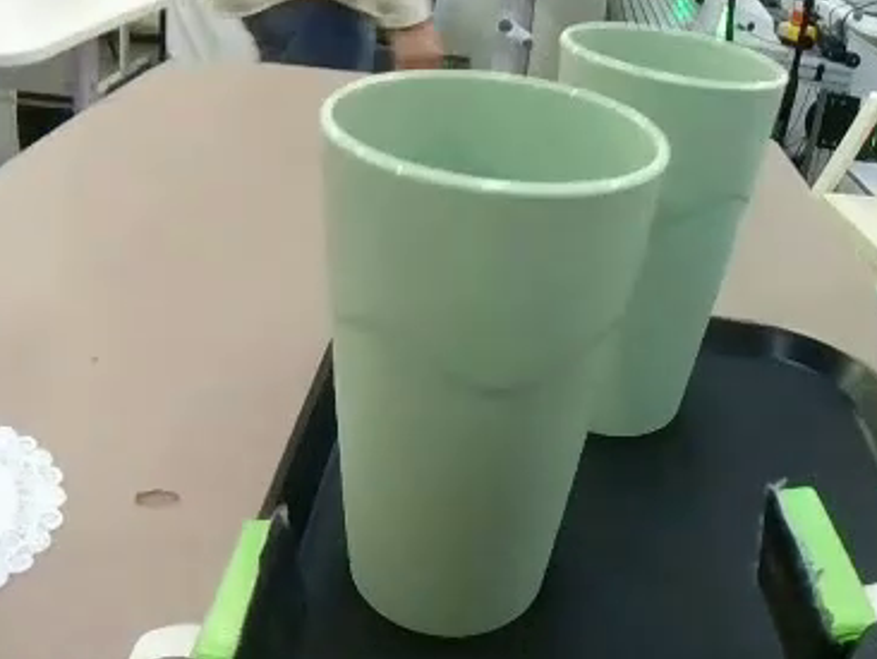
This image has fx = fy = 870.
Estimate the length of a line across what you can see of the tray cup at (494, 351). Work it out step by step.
Physical size ≈ 17.0 cm
Endpoints: (494, 75), (494, 629)
Apparent size = 629 − 75 = 554 px
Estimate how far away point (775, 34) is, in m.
2.13
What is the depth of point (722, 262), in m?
0.33
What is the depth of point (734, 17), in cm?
211.3
